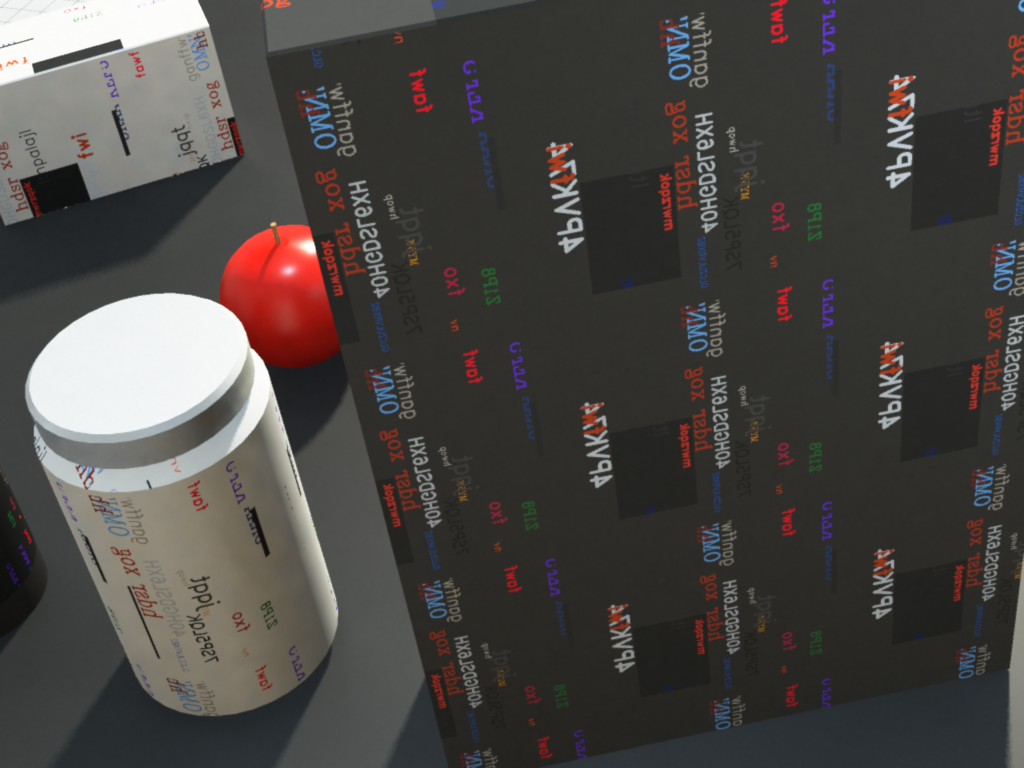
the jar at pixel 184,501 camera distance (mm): 506
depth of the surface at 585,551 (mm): 482
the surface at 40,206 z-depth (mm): 837
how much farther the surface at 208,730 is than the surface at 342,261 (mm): 177
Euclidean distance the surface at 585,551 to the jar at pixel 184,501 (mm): 127
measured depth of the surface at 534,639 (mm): 504
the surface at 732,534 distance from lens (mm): 487
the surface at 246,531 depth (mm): 527
